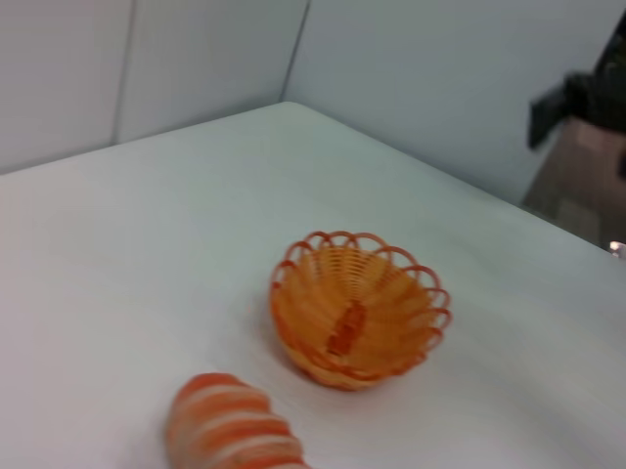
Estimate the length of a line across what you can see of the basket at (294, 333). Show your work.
Physical size ≈ 12.7 cm
Opposite edges: (283, 259), (422, 362)
Apparent size = √((422 − 283)² + (362 − 259)²) = 173 px
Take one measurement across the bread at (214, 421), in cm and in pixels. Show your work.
Physical size ≈ 6.0 cm
Opposite edges: (166, 421), (285, 421)
Apparent size = 285 − 166 = 119 px
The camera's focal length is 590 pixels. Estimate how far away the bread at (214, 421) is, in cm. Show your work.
Depth = focal length × physical size / apparent size = 590 × 6.0 / 119 = 29.7 cm
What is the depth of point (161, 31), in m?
0.588
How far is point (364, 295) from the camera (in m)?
0.480
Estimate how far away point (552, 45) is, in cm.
76.4
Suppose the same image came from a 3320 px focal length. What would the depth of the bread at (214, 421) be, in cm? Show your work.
Depth = focal length × physical size / apparent size = 3320 × 6.0 / 119 = 167.4 cm
